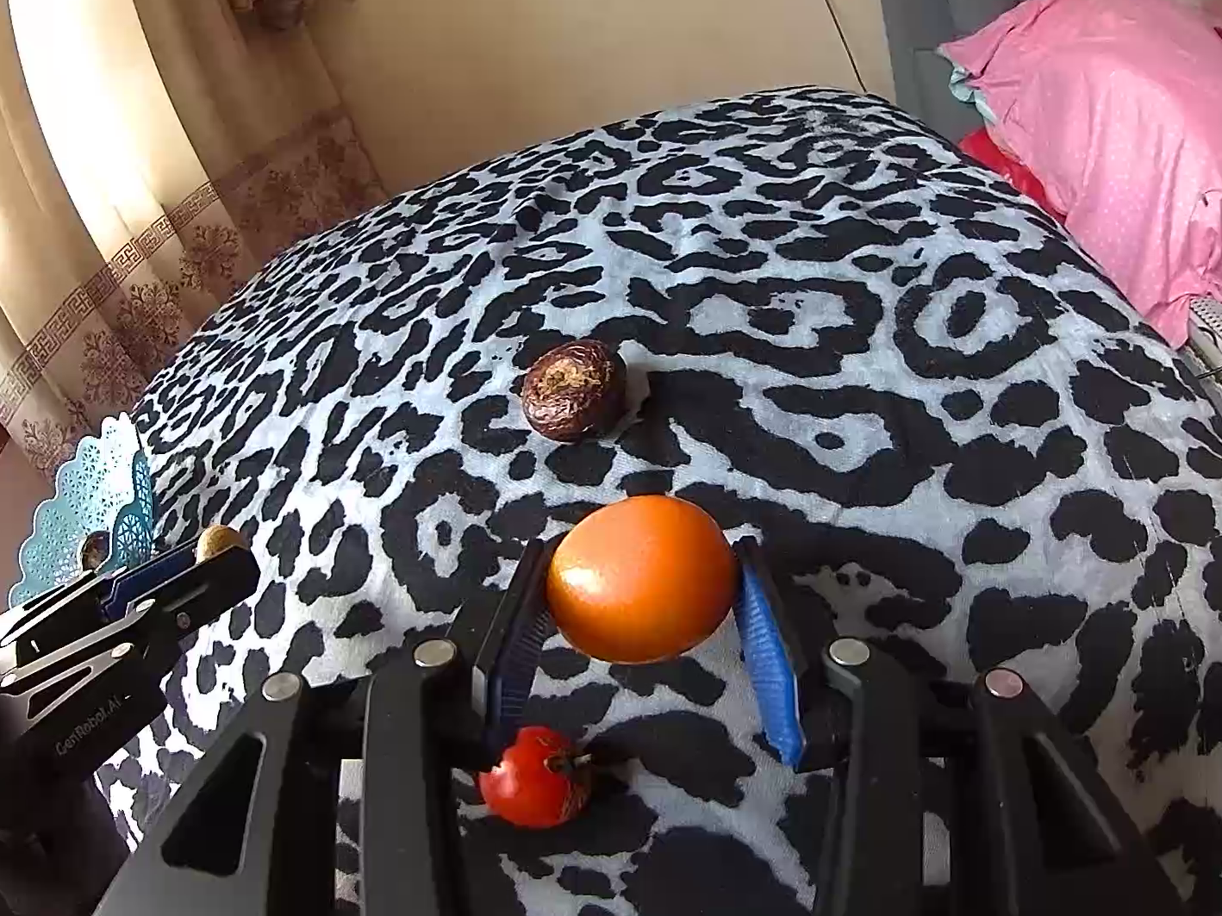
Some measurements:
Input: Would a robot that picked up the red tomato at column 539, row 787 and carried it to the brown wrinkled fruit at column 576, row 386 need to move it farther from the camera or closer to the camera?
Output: Farther
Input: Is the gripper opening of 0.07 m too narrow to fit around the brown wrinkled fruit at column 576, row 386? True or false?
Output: False
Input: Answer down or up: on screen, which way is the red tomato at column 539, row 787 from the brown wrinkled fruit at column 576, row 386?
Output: Down
